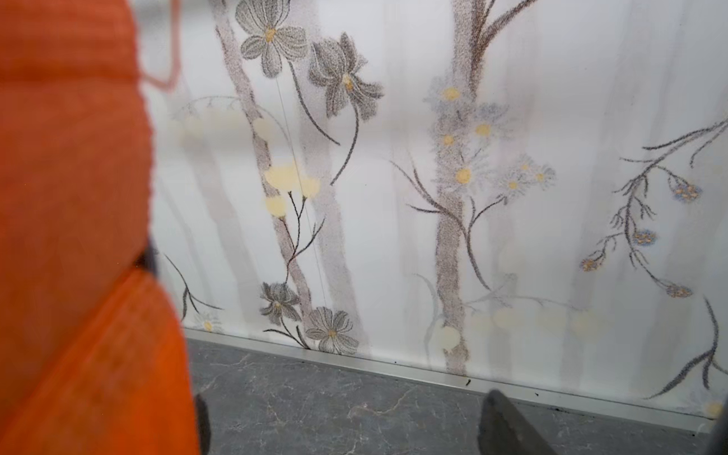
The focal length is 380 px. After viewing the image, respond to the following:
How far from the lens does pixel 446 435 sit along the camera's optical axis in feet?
1.829

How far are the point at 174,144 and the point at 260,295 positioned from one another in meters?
0.287

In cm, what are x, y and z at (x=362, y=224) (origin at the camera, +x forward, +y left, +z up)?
(55.2, 0.4, 0.6)

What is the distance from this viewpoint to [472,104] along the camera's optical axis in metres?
0.435

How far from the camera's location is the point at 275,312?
2.294 ft

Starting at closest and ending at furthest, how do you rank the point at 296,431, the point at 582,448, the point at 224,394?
the point at 582,448 → the point at 296,431 → the point at 224,394

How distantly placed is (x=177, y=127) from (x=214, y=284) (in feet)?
0.951

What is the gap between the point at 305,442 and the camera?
57.3cm

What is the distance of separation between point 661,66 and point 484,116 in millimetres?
158

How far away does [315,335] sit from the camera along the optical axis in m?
0.700

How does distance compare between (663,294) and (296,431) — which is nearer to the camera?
(663,294)

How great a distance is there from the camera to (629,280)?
48.8 cm

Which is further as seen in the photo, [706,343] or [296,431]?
[296,431]

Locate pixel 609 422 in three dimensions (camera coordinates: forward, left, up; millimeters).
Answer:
(539, -319, -238)

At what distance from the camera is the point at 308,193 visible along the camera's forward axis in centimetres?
54.7

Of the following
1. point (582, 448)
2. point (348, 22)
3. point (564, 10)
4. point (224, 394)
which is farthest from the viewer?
point (224, 394)

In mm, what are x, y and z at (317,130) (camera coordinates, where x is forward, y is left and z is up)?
(496, 64, 123)

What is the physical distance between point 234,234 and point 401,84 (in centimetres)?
36.5

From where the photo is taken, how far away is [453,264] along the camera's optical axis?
548mm

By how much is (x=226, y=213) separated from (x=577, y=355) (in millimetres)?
559

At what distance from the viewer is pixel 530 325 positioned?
56.4 cm

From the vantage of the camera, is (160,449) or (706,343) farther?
(706,343)

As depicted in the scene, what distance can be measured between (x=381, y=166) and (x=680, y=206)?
1.063 ft
